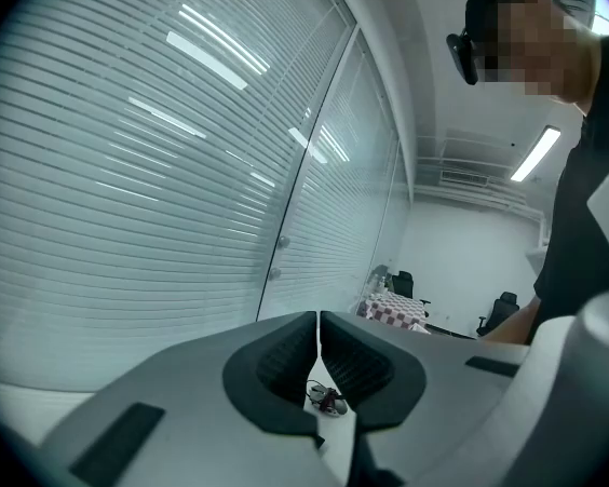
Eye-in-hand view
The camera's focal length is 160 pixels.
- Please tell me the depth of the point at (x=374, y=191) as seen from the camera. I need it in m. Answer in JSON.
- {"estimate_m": 1.114}
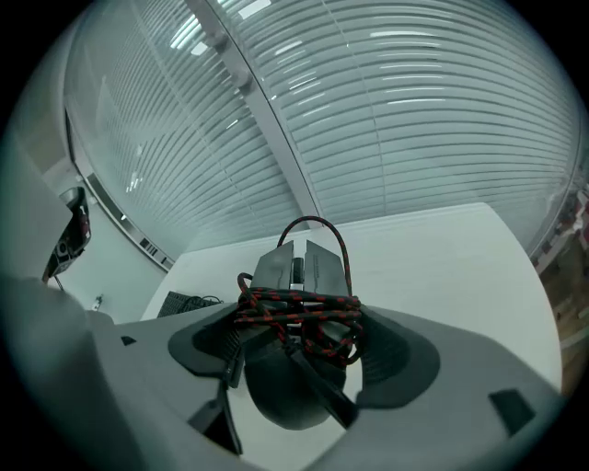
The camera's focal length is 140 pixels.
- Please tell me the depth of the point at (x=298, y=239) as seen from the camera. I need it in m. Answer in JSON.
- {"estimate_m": 0.352}
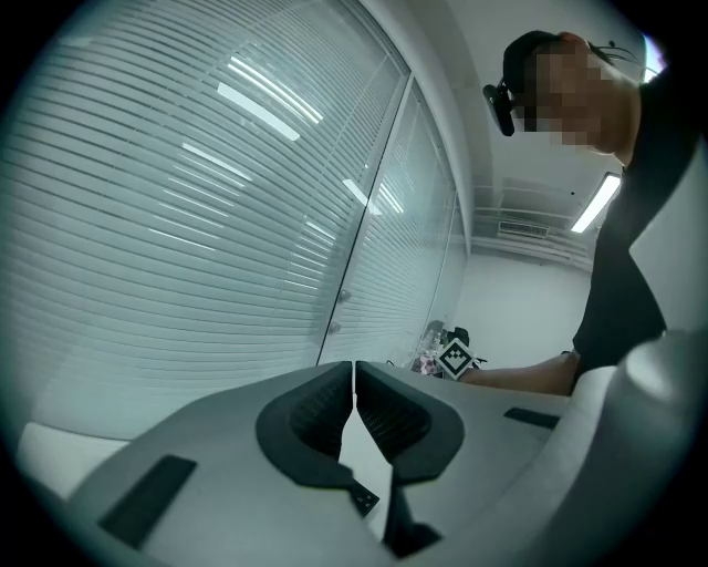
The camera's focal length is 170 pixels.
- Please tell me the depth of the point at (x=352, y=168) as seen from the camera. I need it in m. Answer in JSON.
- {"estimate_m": 0.449}
